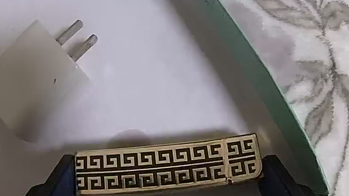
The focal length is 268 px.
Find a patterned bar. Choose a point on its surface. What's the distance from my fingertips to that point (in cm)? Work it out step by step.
Where the fingertips would meet: at (169, 161), depth ≈ 12.9 cm
Patterned bar: at (166, 165), depth ≈ 10.9 cm
Ahead = object depth − fingertip depth = 10.9 − 12.9 = -2.0 cm
Right of the fingertips ≈ -0.1 cm
Down from the fingertips ≈ -0.4 cm
Total distance = √(ahead² + right² + down²) = √((-2.0)² + (-0.1)² + (-0.4)²) = 2.0 cm
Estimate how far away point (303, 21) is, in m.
0.146
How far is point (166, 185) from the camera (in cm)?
10.5
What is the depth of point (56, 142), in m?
0.125
